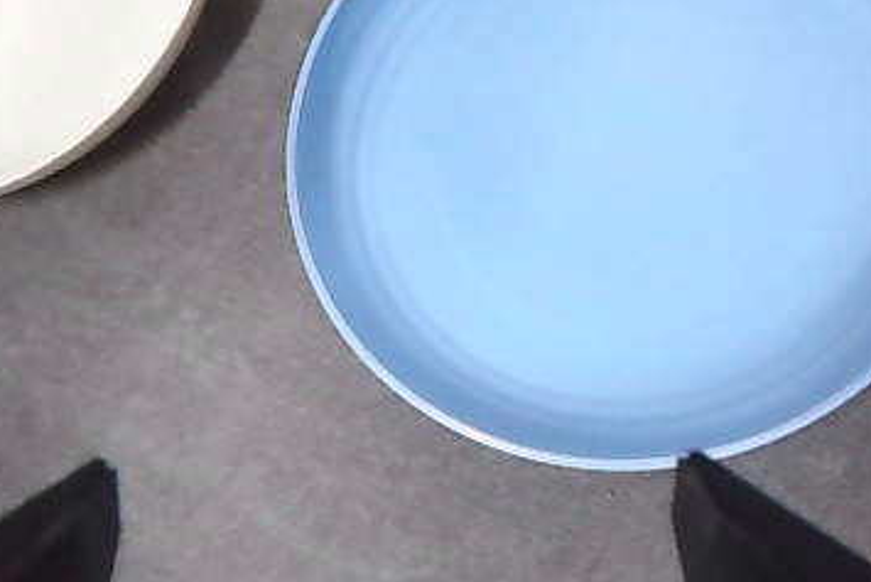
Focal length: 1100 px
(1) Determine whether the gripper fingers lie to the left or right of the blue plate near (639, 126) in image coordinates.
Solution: Left
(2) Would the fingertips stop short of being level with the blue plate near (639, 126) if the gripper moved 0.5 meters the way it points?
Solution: No
